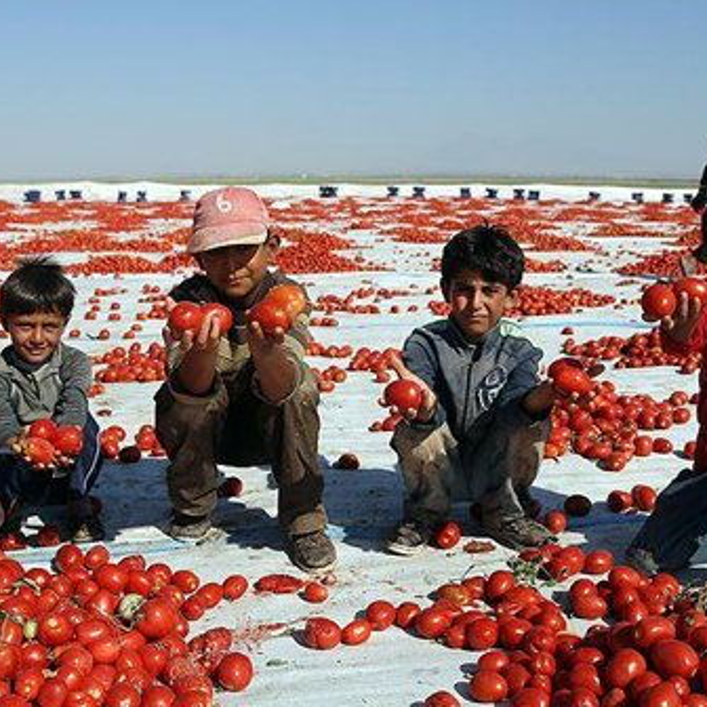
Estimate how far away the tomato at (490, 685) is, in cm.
265.0
